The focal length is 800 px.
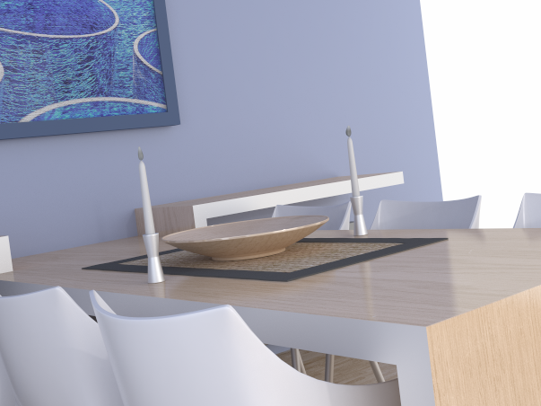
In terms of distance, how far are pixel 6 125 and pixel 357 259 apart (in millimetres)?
1752

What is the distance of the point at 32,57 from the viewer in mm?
3199

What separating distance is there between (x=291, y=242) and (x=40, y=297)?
807mm

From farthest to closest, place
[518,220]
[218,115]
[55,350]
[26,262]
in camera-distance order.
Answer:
[218,115] → [26,262] → [518,220] → [55,350]

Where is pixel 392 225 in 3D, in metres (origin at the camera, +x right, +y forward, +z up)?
(0.44, 2.88, -0.08)

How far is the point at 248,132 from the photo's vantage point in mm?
3991

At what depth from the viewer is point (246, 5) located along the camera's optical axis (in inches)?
158

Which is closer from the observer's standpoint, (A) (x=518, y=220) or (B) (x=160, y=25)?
(A) (x=518, y=220)

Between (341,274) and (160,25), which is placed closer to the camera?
(341,274)

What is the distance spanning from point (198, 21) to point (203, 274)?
2071 mm

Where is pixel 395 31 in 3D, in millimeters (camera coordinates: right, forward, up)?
(746, 4732, 1022)

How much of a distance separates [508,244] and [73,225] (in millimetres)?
2013

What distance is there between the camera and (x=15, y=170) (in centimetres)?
321

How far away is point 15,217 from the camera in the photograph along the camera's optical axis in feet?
10.5

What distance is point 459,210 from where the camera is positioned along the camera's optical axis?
2687mm

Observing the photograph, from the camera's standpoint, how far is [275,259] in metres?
2.18

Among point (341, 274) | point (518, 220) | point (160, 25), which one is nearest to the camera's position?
point (341, 274)

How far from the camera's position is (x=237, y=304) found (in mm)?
1577

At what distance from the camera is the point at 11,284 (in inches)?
95.9

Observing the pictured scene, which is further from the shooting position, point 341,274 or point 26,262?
point 26,262

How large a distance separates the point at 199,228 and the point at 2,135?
107 centimetres

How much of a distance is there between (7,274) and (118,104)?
3.49ft

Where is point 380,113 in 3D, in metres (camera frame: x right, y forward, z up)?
(0.64, 4.62, 0.52)
